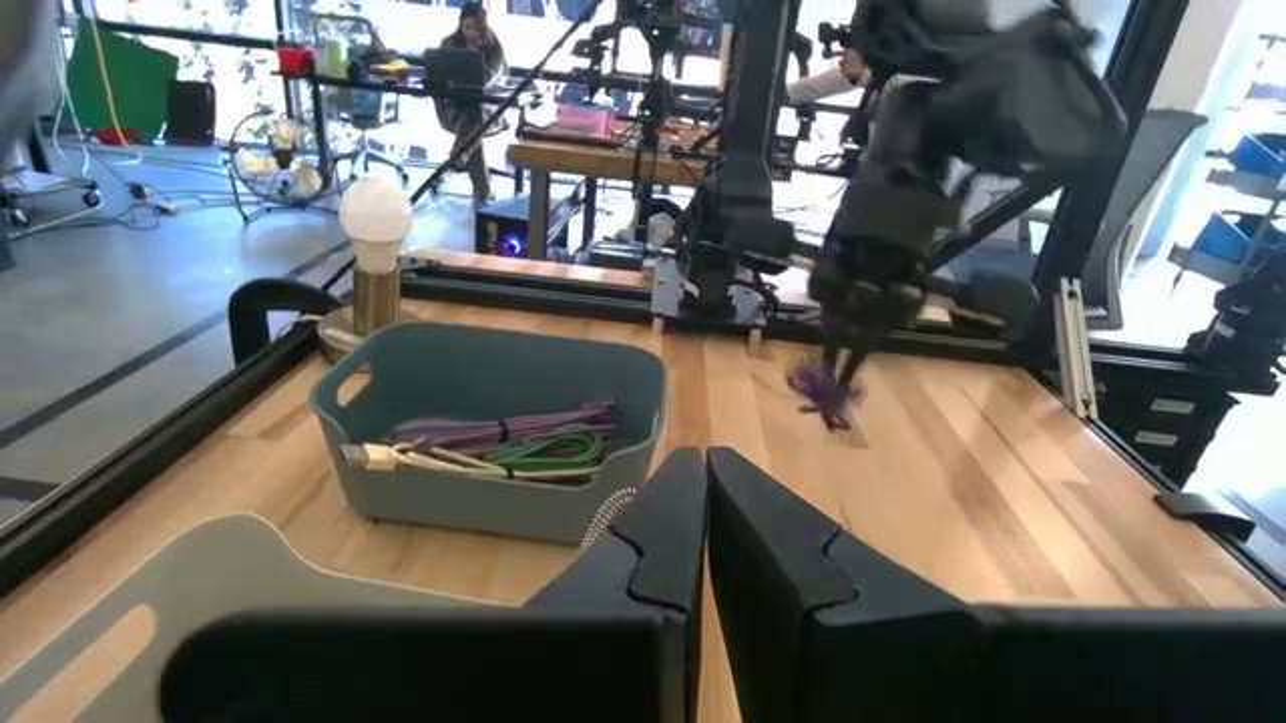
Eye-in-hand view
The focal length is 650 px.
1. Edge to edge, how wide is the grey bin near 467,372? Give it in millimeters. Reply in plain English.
The estimated width of the grey bin near 467,372 is 199 millimetres.
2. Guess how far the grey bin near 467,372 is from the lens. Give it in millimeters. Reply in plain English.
Seen from the camera, the grey bin near 467,372 lies at a depth of 486 millimetres.
